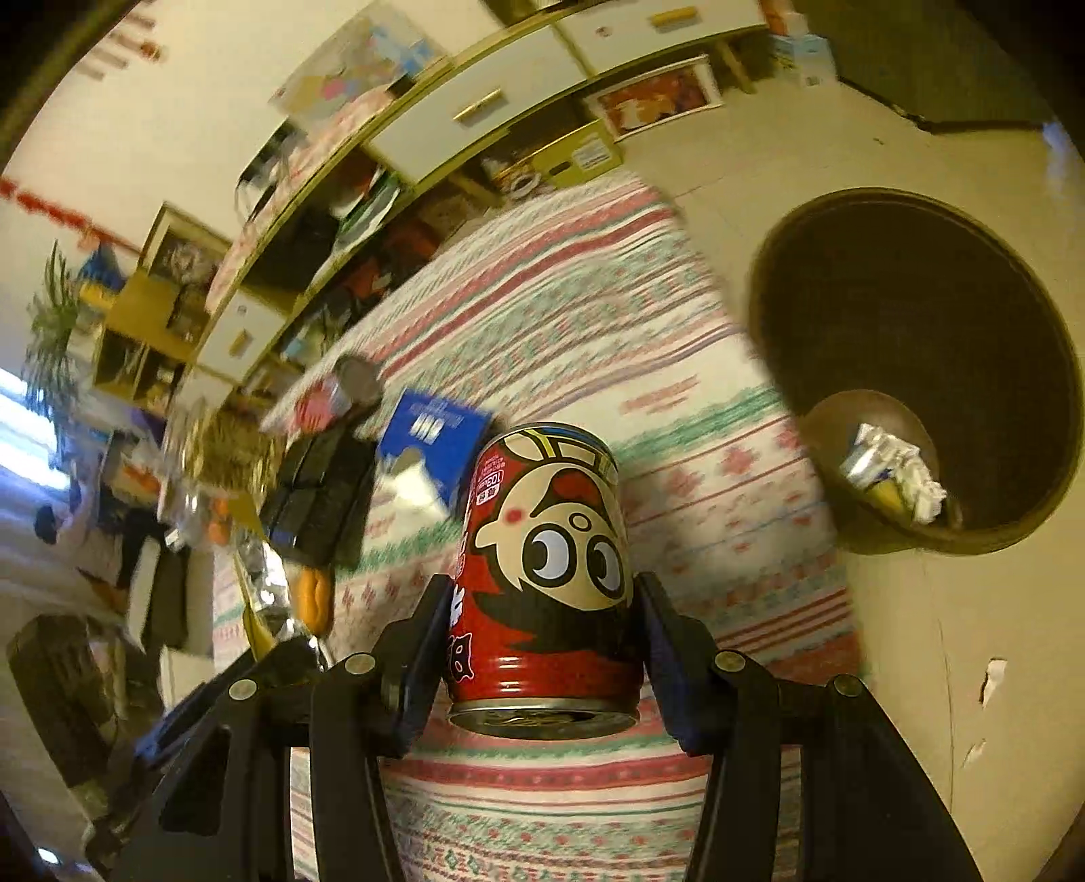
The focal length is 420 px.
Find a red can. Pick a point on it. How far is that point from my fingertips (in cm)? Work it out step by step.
Where the fingertips would meet: at (548, 592), depth ≈ 12.9 cm
Red can: at (544, 659), depth ≈ 8.2 cm
Ahead = object depth − fingertip depth = 8.2 − 12.9 = -4.7 cm
Right of the fingertips ≈ -0.1 cm
Down from the fingertips ≈ 0.2 cm
Straight-line distance = √(ahead² + right² + down²) = √((-4.7)² + (-0.1)² + 0.2²) = 4.7 cm
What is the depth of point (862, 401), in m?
0.383
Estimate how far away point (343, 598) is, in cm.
28.6
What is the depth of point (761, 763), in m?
0.047
